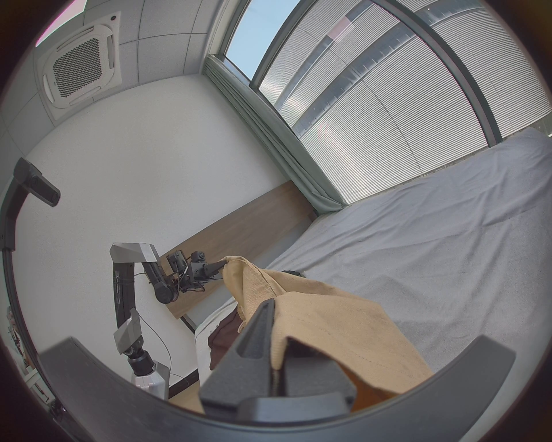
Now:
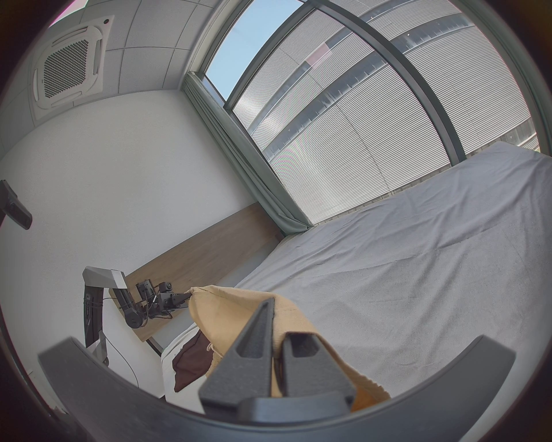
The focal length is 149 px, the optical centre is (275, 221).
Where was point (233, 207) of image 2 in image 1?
[266, 186]
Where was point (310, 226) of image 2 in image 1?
[345, 205]
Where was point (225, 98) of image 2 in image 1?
[250, 78]
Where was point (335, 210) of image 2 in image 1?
[372, 188]
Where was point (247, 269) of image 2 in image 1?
[281, 248]
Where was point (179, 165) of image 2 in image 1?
[210, 146]
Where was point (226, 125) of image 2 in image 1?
[254, 104]
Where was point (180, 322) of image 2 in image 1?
[217, 297]
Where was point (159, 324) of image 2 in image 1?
[196, 301]
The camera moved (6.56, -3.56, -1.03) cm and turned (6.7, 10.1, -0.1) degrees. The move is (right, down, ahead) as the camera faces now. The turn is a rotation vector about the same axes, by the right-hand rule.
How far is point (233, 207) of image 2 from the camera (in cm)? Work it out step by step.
Same point in image 1: (266, 186)
Lens distortion: small
Without the rotation = (266, 186) rotated by (-6.7, -10.1, 0.1) degrees = (240, 203)
Shift in x = 240 - 233 = 7 px, too small to triangulate
Depth ≈ 139.0 cm
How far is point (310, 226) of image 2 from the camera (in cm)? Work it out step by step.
Same point in image 1: (345, 205)
Lens distortion: small
Without the rotation = (345, 205) rotated by (-6.7, -10.1, 0.1) degrees = (315, 223)
Shift in x = 315 - 310 = 5 px, too small to triangulate
Depth ≈ 138.5 cm
